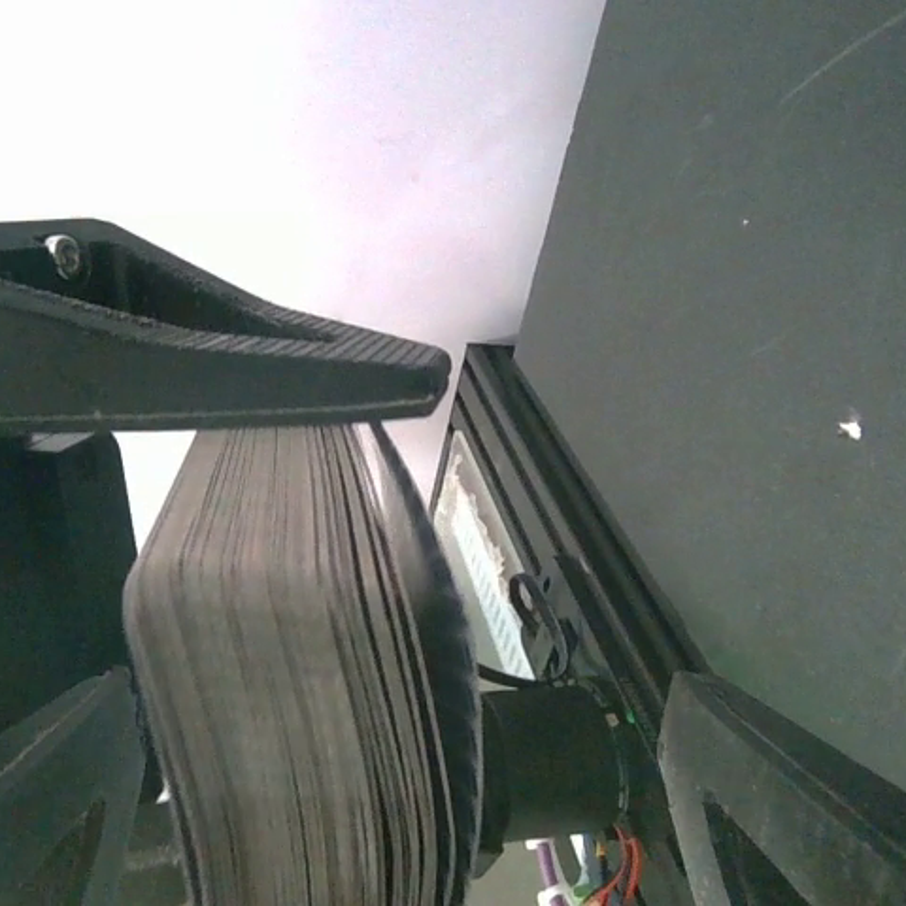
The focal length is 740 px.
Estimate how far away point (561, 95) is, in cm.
45.9
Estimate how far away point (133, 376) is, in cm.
8.5
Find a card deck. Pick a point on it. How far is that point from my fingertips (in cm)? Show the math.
Where the fingertips would meet: pixel (402, 712), depth ≈ 9.6 cm
Card deck: pixel (276, 642), depth ≈ 5.4 cm
Ahead = object depth − fingertip depth = 5.4 − 9.6 = -4.2 cm
Right of the fingertips ≈ -1.0 cm
Down from the fingertips ≈ -2.0 cm
Distance = √(ahead² + right² + down²) = √((-4.2)² + (-1.0)² + (-2.0)²) = 4.8 cm
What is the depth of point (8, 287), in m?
0.09
